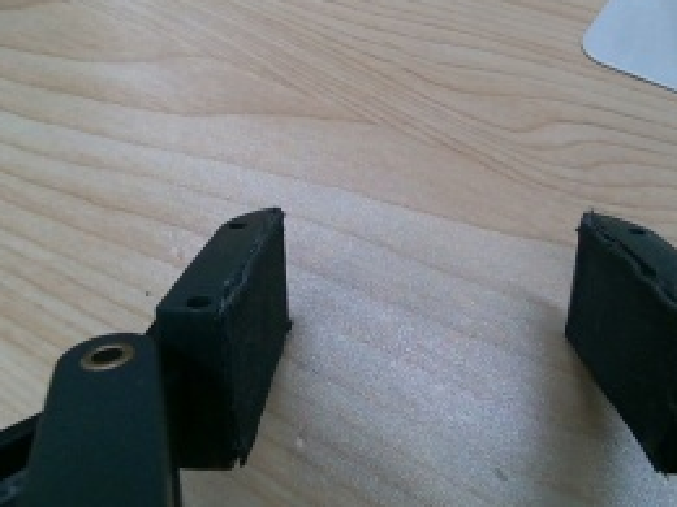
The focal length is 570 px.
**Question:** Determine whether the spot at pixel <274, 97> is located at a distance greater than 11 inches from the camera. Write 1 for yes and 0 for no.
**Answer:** 0

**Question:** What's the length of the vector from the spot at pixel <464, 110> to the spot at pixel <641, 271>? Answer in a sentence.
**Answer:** Going straight from the spot at pixel <464, 110> to the spot at pixel <641, 271> covers 3.1 inches.

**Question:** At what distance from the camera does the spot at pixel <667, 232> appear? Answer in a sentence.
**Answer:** The spot at pixel <667, 232> lies at roughly 4.5 inches from the camera.

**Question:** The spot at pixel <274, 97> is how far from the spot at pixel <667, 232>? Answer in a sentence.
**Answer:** A string stretched from the spot at pixel <667, 232> to the spot at pixel <274, 97> would measure 3.8 inches.

